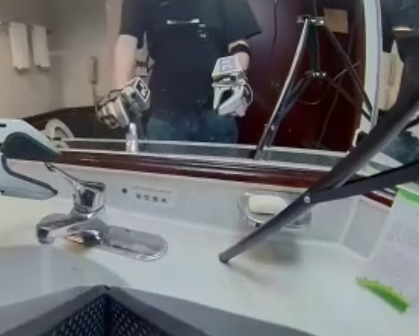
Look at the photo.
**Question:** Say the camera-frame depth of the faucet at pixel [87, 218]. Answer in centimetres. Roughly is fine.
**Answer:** 32 centimetres

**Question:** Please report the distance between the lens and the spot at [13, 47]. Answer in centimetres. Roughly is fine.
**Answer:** 109 centimetres

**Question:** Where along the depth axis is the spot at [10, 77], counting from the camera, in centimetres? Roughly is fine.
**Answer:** 114 centimetres

